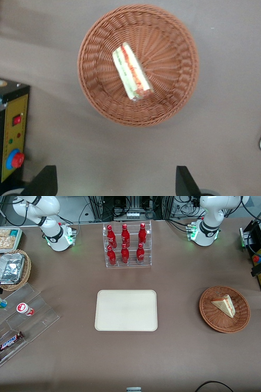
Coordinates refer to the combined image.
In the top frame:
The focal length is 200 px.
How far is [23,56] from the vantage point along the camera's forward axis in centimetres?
55.8

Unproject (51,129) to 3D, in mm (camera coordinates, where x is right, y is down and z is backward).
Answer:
(-239, 95, -608)

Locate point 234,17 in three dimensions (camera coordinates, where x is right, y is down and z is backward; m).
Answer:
(0.256, -0.198, -0.497)

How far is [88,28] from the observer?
528mm

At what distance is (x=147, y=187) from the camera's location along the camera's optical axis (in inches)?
25.12

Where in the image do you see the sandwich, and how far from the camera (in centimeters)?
(130,71), 45.9 centimeters

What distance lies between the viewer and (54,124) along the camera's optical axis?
60.3 centimetres

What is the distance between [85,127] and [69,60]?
195mm

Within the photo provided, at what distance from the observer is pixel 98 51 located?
0.527 metres

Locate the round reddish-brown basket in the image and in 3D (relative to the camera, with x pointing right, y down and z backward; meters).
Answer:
[174,49], at (0.111, -0.123, -0.514)

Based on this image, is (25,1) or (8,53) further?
(8,53)

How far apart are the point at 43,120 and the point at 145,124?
0.305m

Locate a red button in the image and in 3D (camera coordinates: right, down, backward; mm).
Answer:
(17, 159), at (-311, 172, -558)

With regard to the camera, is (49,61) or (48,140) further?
(48,140)

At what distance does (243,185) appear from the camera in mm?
614

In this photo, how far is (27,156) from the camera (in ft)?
2.093

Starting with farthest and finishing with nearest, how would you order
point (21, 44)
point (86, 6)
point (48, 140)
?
point (48, 140) → point (21, 44) → point (86, 6)

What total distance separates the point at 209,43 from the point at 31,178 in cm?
67.9

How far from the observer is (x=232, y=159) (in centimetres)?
59.4

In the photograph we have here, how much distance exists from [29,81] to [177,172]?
546 millimetres
